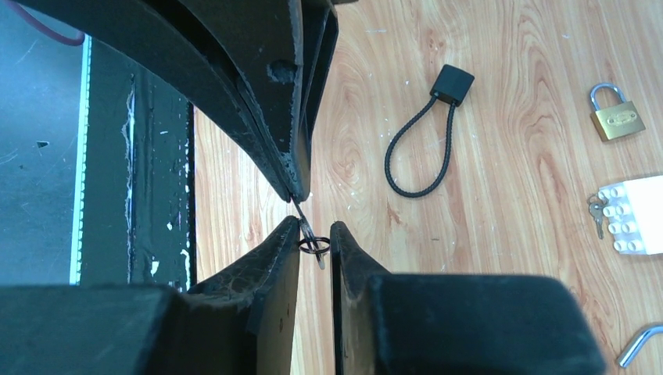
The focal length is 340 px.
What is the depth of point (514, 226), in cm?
32.2
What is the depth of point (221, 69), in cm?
8.8
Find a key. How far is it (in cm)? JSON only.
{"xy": [595, 206], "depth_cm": 31.7}
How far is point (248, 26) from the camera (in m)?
0.07
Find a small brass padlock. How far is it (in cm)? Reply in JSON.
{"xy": [618, 121], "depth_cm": 32.1}
